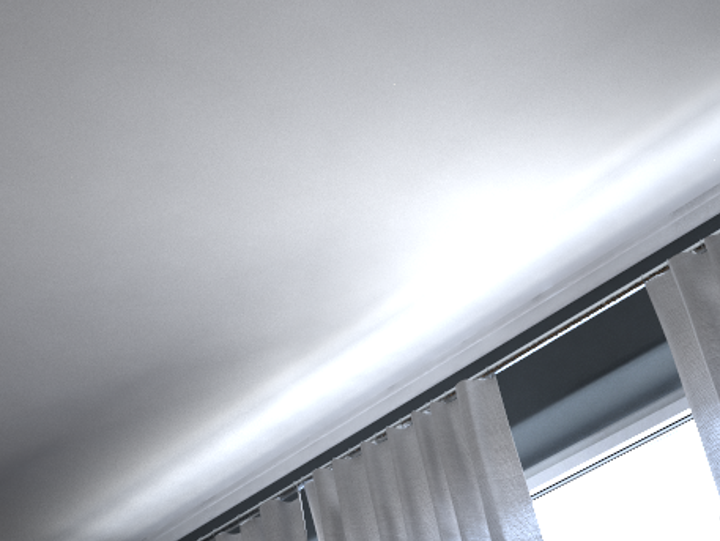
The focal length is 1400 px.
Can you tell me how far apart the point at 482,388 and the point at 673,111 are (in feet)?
2.64

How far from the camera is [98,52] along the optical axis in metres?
2.59

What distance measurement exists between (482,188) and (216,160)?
629 millimetres

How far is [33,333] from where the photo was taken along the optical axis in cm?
334

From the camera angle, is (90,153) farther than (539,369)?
No

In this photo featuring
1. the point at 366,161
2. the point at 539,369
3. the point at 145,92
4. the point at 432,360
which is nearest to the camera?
the point at 145,92

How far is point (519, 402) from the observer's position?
357 centimetres

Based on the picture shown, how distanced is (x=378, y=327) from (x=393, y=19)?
1111mm

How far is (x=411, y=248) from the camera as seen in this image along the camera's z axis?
3321 millimetres

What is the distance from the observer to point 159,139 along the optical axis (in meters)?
2.83

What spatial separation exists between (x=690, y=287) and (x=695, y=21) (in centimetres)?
57

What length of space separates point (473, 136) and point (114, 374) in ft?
3.84

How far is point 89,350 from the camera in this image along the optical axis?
11.3 ft

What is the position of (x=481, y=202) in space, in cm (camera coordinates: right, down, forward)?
(27, -15, 322)

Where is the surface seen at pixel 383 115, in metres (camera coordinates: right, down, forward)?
(0.05, -0.32, 2.90)

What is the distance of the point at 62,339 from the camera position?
3.38 m

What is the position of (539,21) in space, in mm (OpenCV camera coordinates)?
(344, -481, 2751)

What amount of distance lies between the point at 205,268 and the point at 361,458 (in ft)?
2.41

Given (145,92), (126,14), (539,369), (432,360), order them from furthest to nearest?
(432,360), (539,369), (145,92), (126,14)

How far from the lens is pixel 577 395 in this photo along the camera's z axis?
137 inches

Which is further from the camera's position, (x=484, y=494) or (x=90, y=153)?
(x=484, y=494)

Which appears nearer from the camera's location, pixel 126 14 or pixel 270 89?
pixel 126 14

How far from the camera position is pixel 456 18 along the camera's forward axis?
2700 mm
